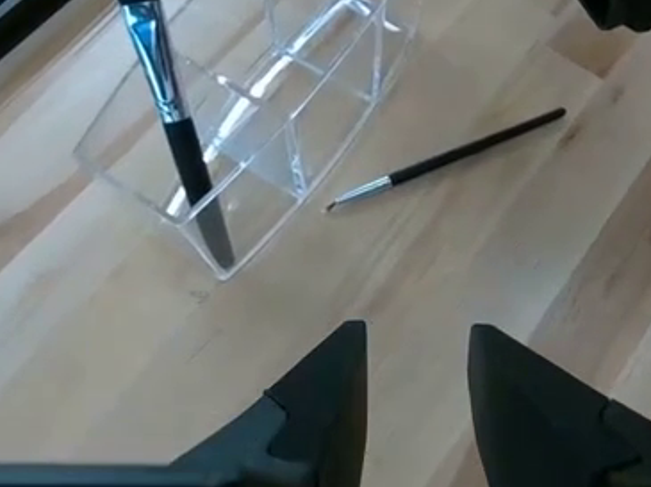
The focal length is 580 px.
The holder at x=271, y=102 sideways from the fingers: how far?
For the holder at x=271, y=102: 6.7cm to the left.
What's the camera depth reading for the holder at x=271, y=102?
Roughly 31.4cm.
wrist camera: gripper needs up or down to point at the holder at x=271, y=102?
Go up to aim at the holder at x=271, y=102.
